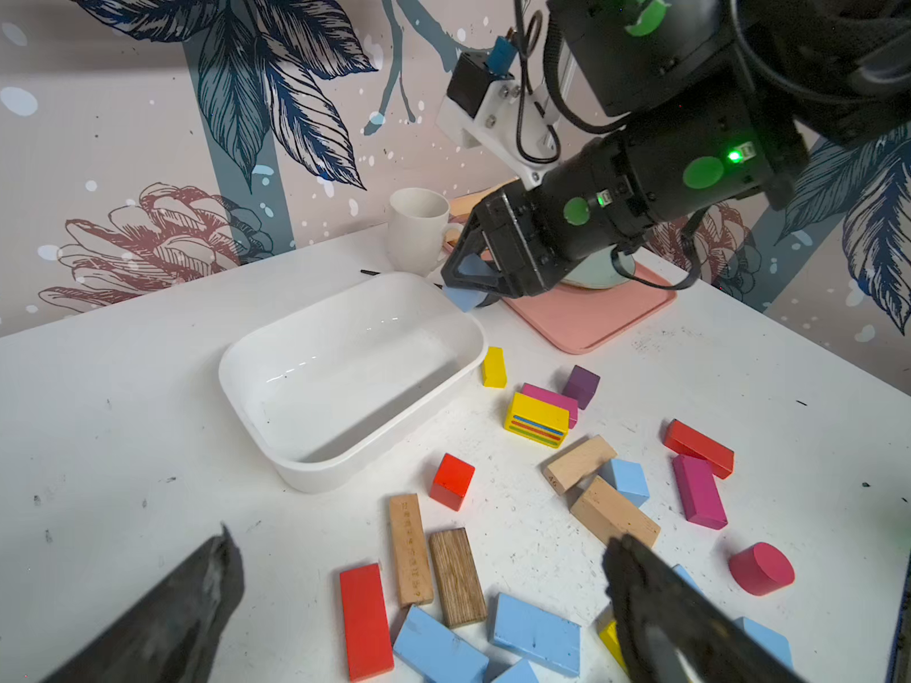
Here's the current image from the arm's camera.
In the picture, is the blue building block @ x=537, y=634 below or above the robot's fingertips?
below
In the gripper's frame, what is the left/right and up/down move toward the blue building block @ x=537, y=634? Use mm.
83 millimetres to the right, 211 millimetres down
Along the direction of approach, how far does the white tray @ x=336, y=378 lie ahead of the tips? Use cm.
29.4 centimetres
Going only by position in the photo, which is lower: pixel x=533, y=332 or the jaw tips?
the jaw tips
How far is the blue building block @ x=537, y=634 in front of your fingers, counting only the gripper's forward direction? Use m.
0.089 metres
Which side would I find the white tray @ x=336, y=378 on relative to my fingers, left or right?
left
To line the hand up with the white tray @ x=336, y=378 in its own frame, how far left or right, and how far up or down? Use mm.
91 millimetres to the left, 144 millimetres down
